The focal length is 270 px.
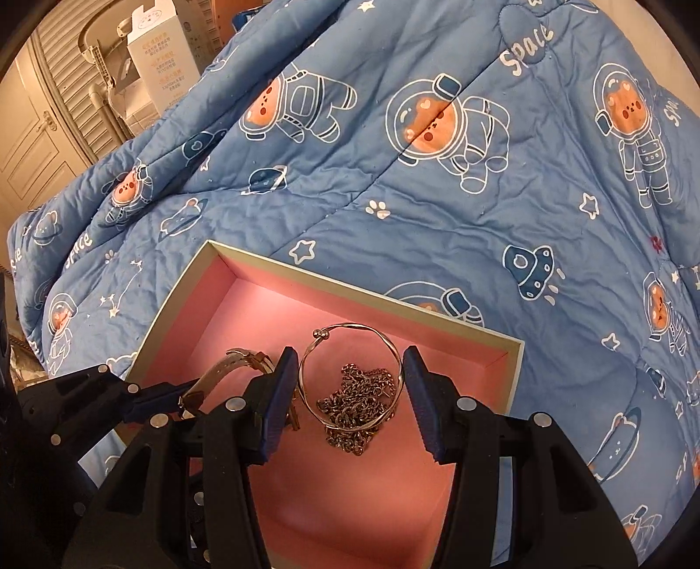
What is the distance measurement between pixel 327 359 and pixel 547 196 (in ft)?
0.718

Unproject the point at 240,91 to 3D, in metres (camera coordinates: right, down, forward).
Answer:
(-0.111, -0.196, 0.209)

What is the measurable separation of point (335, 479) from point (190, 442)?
103 mm

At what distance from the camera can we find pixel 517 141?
0.164 meters

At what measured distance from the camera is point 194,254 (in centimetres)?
22.1

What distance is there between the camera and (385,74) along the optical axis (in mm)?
161

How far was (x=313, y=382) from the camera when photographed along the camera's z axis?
0.158 meters

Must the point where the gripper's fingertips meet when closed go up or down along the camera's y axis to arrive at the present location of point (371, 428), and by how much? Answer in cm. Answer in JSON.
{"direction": "down", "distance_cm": 4.7}

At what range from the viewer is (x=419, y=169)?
19.9 centimetres

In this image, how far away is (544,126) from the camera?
5.93 inches

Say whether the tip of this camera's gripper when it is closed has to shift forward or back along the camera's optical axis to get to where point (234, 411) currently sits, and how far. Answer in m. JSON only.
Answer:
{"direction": "back", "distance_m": 0.057}

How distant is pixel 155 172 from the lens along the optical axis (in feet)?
0.735

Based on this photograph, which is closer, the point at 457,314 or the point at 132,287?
the point at 457,314

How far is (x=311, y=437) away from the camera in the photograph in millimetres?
141

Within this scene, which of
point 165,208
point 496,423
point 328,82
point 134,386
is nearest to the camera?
point 496,423

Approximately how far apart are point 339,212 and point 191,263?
125 mm

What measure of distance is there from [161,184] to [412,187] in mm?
276

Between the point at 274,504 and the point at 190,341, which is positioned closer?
the point at 274,504

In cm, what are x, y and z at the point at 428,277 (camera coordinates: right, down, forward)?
(5.6, -0.3, 18.5)

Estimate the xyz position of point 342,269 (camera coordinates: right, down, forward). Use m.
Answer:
(-0.005, -0.009, 0.195)

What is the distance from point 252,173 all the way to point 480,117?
0.217 meters

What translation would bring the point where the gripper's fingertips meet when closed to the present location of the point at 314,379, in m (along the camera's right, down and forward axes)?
(-0.023, 0.024, 0.030)

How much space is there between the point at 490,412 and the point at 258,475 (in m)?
0.143

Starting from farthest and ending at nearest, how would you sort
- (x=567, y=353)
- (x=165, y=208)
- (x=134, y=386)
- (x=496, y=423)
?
(x=165, y=208) → (x=567, y=353) → (x=134, y=386) → (x=496, y=423)

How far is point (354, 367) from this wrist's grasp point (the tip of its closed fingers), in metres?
0.034

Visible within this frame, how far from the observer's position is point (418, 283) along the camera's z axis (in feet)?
0.601
